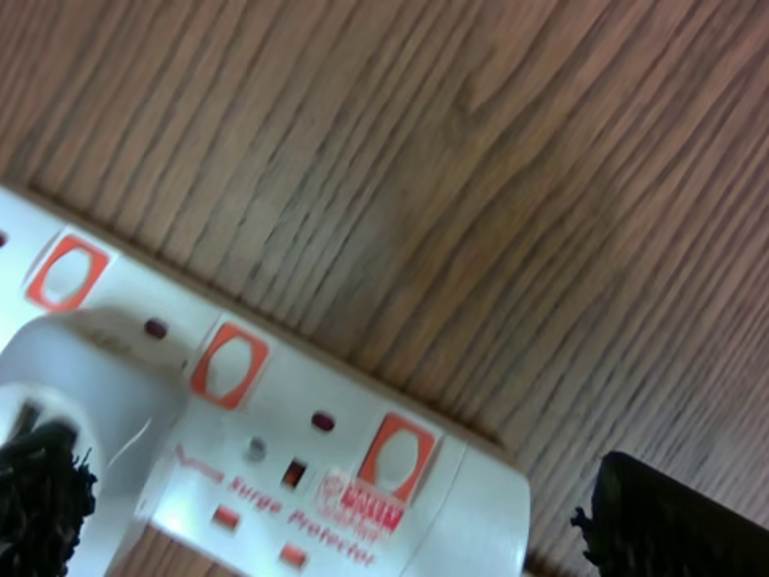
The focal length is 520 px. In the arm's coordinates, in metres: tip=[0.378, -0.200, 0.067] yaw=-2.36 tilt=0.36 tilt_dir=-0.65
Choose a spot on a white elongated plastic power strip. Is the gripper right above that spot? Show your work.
White elongated plastic power strip: at (329, 483)
Going straight down, the gripper lands at: (355, 395)
Gap right in the picture ≈ -0.007 m
Gap up in the picture ≈ -0.024 m
Picture right, in the arm's axes = (cos(yaw), sin(yaw)) = (cos(-2.36), sin(-2.36)) = (-0.710, -0.704)
Picture up, in the arm's axes = (-sin(yaw), cos(yaw)) = (0.704, -0.710)
Move = gap right × picture right + gap up × picture up = -0.007 × (-0.710, -0.704) + (-0.024) × (0.704, -0.710) = (-0.012, 0.022) m
Target = tip + move = (0.378, -0.200) + (-0.012, 0.022) = (0.366, -0.178) m
Distance to move = √((-0.012)² + 0.022²) = 0.025 m
Lined up (within 0.02 m)? 0.025 ≥ 0.02, so no
